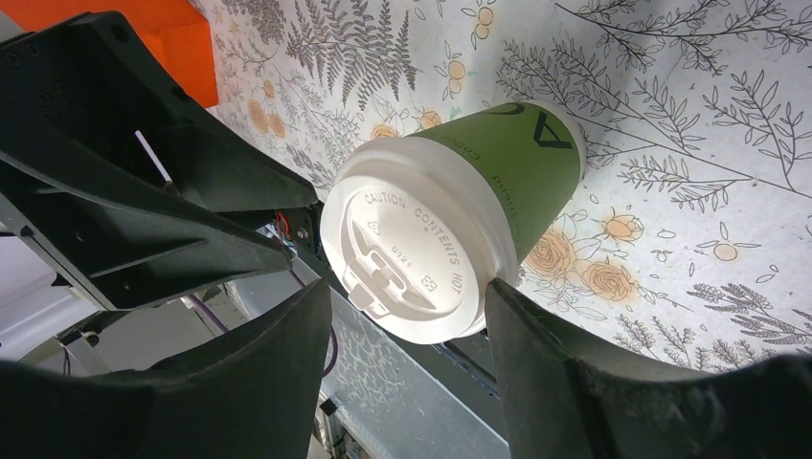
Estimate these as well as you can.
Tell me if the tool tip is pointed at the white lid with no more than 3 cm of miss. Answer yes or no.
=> yes
